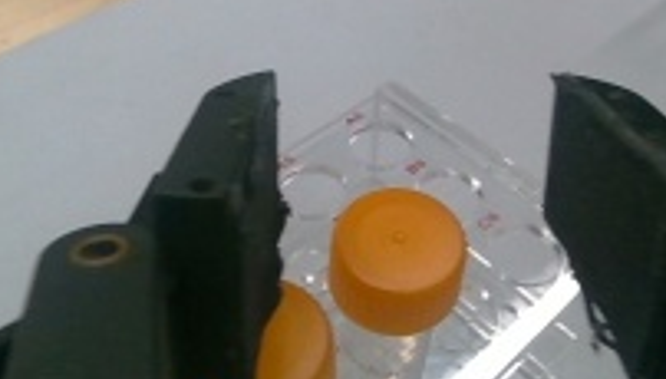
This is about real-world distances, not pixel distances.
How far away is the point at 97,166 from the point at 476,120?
0.508ft

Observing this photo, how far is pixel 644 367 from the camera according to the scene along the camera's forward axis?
3.16 inches

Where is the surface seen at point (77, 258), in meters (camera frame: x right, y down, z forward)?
(-0.025, 0.007, 0.071)

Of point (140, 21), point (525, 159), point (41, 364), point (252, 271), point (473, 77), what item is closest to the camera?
point (41, 364)

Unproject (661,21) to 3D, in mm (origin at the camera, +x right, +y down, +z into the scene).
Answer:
(160, -82, 341)

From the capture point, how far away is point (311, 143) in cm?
19.3

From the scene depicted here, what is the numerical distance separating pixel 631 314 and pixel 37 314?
2.45 inches

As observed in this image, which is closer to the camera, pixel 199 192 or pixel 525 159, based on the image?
pixel 199 192

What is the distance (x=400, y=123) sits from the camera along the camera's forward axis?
0.644 feet

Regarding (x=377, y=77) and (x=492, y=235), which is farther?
(x=377, y=77)

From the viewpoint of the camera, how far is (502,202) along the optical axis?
0.178 metres

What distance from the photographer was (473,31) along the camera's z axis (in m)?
0.338

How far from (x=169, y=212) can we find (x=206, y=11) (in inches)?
11.58

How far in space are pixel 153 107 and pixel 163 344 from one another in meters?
0.257

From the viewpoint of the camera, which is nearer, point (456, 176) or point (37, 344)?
point (37, 344)

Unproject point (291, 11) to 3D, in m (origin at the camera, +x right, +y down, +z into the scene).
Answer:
(-0.020, -0.089, 0.350)

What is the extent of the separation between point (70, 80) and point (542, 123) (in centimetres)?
20.6

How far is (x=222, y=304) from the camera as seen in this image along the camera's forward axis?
0.077m

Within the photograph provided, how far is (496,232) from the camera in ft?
0.568

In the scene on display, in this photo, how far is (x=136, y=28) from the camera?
34.1 centimetres

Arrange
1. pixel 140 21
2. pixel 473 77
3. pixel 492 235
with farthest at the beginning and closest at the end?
pixel 140 21 → pixel 473 77 → pixel 492 235

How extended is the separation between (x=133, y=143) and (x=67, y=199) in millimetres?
35

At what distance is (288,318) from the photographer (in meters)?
0.094
